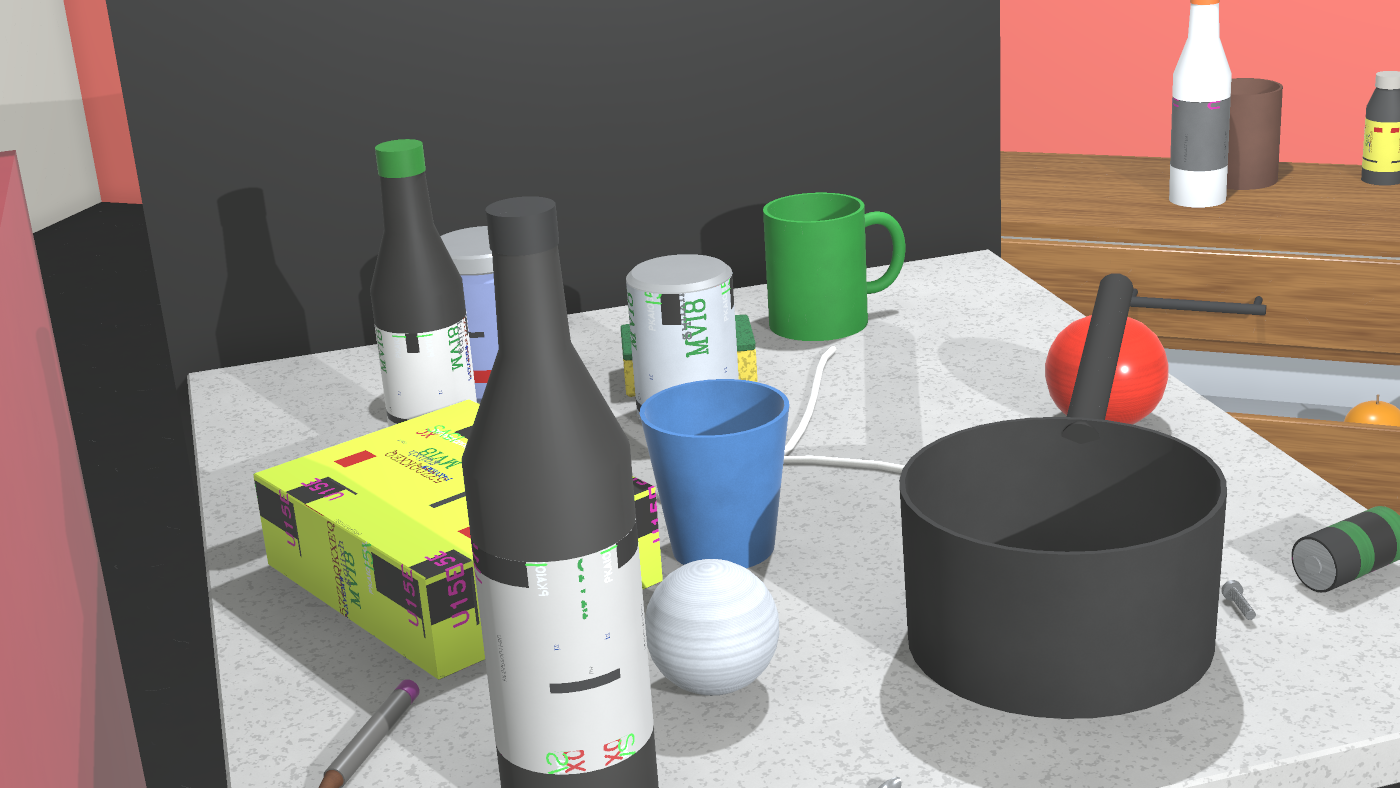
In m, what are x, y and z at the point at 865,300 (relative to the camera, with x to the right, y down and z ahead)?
(0.130, -0.074, 1.499)

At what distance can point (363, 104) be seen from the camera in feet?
4.821

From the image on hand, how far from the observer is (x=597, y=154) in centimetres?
153.6

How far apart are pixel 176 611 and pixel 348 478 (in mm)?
1564

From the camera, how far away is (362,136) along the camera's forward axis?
1.478m

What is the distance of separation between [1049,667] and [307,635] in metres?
0.426

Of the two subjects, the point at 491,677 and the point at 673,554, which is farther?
the point at 673,554

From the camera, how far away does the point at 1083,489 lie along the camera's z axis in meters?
1.092

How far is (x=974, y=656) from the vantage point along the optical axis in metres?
0.975

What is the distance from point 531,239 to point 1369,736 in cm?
48.2

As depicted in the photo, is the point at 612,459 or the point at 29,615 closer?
the point at 612,459

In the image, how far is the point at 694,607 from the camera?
973 mm

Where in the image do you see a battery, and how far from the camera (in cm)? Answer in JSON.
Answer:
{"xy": [1347, 549], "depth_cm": 105.7}

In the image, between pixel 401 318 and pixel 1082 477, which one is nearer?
pixel 1082 477

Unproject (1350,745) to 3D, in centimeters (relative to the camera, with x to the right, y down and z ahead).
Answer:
(31.8, 17.2, 93.0)

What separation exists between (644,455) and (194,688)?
1301 millimetres

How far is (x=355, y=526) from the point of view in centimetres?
108.2

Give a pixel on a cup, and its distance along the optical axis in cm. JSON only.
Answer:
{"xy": [718, 471], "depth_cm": 110.2}

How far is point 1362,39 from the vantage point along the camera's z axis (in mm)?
3389
